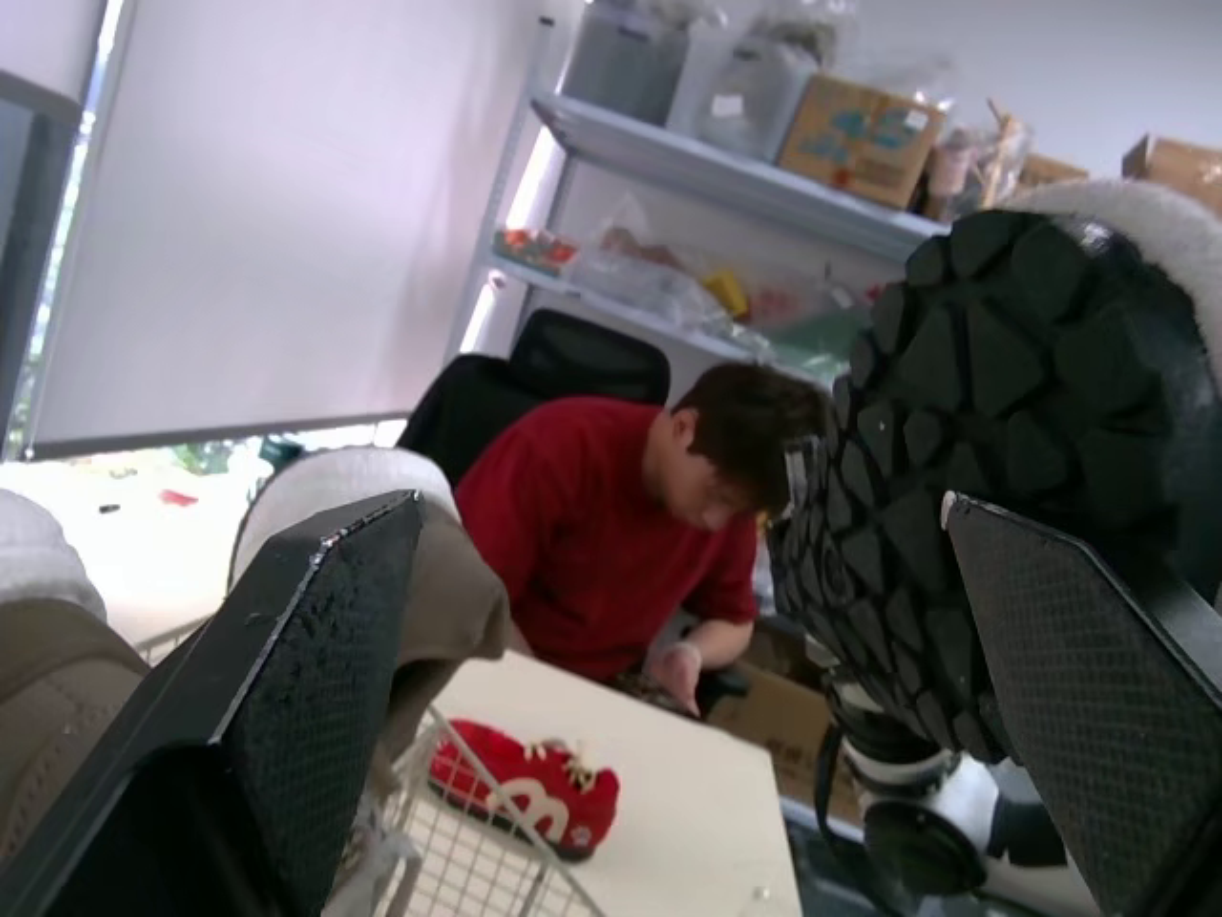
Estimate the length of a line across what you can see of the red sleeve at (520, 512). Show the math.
Actual size ≈ 14.5 cm
Opposite edges: (470, 470), (550, 538)
Apparent size = √((550 - 470)² + (538 - 470)²) = 105 px
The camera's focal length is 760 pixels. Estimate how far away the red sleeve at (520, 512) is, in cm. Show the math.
Distance = focal length · actual size / apparent size = 760 · 14.5 / 105 = 105.0 cm
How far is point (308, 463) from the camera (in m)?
0.274
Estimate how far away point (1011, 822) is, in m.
0.391
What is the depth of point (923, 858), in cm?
39.1
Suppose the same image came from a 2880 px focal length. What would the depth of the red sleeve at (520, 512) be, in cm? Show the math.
Distance = focal length · actual size / apparent size = 2880 · 14.5 / 105 = 397.7 cm
